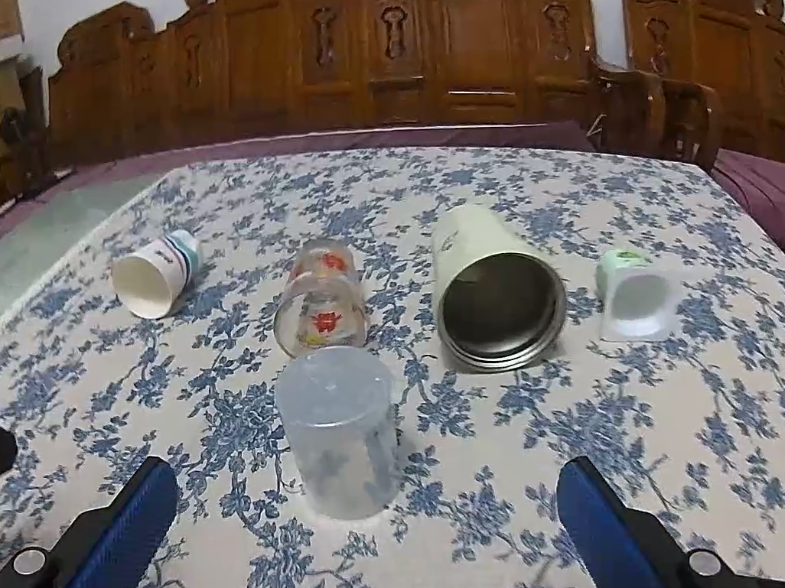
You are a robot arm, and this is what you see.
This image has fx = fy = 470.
Is the list [the white paper cup at [150, 277], the translucent plastic cup at [333, 394]] already sorted by image x from largest to smallest, with x growing rightward?
no

If the picture were mirrored horizontally, on which side of the white paper cup at [150, 277] would the translucent plastic cup at [333, 394] show up, left or right?
left

If rows were numbered upward starting from the bottom edge, which of the white paper cup at [150, 277] or the translucent plastic cup at [333, 394] would be in a lower-numbered row?
the translucent plastic cup

